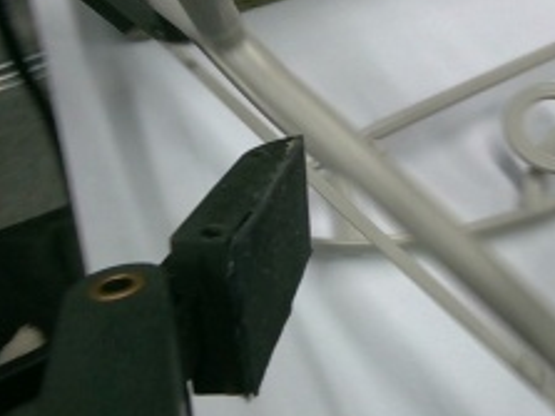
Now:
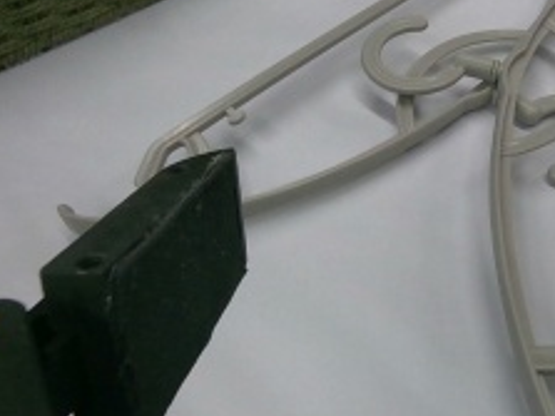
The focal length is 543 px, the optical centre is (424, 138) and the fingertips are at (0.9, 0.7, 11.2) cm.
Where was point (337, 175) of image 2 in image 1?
[458, 236]
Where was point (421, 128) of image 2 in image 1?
[546, 209]
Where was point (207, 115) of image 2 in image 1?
[353, 145]
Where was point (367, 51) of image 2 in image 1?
[510, 112]
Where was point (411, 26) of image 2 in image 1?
out of view
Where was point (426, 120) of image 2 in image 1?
[552, 202]
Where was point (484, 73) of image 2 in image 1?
out of view
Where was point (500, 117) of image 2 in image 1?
out of view
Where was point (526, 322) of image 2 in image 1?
out of view
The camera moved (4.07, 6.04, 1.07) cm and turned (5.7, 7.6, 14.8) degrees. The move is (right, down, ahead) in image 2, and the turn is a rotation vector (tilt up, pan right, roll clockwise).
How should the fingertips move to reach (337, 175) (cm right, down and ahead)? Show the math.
Match in image 1: (458, 236)
Lens distortion: small
Corrected for the turn = (458, 236) rotated by (-5.7, -7.6, -14.8) degrees = (418, 289)
Disparity in y = 289 - 175 = 114 px
Pixels from centre = 289 - 138 = 151 px
Depth = (focal length * move down - pixels from centre * move ahead) / disparity = (543 * 6.04 - 151 * 1.07) / 114 = (3279.72 - 161.57) / 114 = 3118.15 / 114 = 27.4 cm
Right of the camera = (x - centre x) * depth / focal length = (337 - 424) * 27.4 / 543 = -4.4 cm
Down from the camera = (y - centre y) * depth / focal length = (175 - 138) * 27.4 / 543 = 1.9 cm
From the fingertips = (right, down, depth) - fingertips = (-4.4, 1.9, 27.4) - (0.9, 0.7, 11.2) = (-5.3, 1.2, 16.2) cm
If I closed now, would that point be between the fingertips? no
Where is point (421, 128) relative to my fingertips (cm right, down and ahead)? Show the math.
Match in image 1: (546, 209)
Lens distortion: small
Corrected for the turn = (546, 209) rotated by (-5.7, -7.6, -14.8) degrees = (495, 238)
Disparity in y = 238 - 128 = 110 px
Pixels from centre = 238 - 138 = 100 px
Depth = (focal length * move down - pixels from centre * move ahead) / disparity = (543 * 6.04 - 100 * 1.07) / 110 = (3279.72 - 107) / 110 = 3172.72 / 110 = 28.8 cm
Right of the camera = (x - centre x) * depth / focal length = (421 - 424) * 28.8 / 543 = -0.2 cm
Down from the camera = (y - centre y) * depth / focal length = (128 - 138) * 28.8 / 543 = -0.5 cm
From the fingertips = (right, down, depth) - fingertips = (-0.2, -0.5, 28.8) - (0.9, 0.7, 11.2) = (-1.1, -1.2, 17.6) cm
If I closed now, would that point be between the fingertips? no
